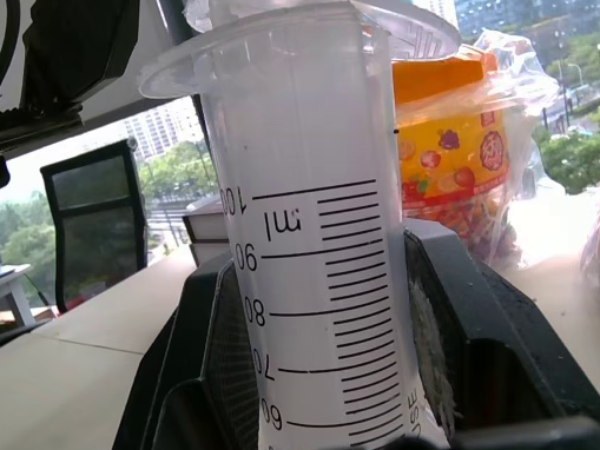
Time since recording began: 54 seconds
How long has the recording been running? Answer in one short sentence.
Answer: The recording has been running for 54 seconds.
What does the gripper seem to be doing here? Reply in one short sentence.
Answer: The gripper seems to be holding a large translucent plastic syringe or measuring tube between its jaws.
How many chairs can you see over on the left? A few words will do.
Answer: Just one chair
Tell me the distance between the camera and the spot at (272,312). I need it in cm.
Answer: ~8.4 cm
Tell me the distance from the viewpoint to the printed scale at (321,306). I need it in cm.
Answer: ~8.1 cm
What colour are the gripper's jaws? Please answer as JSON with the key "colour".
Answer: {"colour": "black"}
